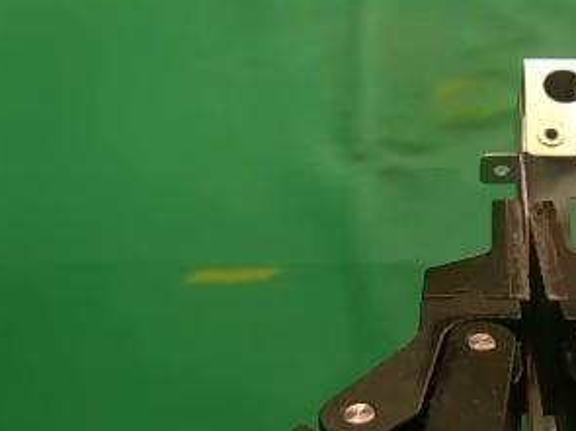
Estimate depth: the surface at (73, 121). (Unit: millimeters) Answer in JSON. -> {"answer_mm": 606}
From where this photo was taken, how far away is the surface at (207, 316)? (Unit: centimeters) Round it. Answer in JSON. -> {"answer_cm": 53}
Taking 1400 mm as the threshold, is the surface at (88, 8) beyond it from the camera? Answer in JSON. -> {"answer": false}
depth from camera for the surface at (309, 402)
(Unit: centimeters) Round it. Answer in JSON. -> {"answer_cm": 50}
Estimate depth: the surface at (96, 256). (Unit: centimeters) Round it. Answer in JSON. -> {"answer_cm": 55}
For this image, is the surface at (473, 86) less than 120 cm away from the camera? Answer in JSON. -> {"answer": true}
